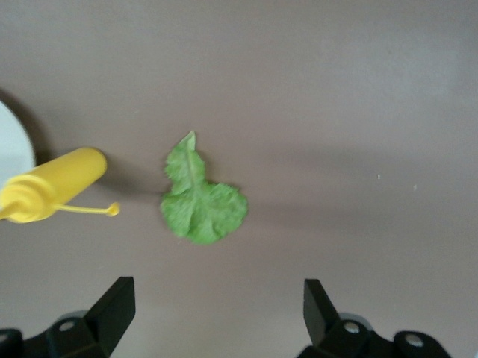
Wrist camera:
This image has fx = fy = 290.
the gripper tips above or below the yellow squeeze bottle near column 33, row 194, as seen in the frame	below
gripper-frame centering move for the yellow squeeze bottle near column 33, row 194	7.0 inches left and 1.4 inches up
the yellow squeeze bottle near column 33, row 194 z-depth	10.3 inches
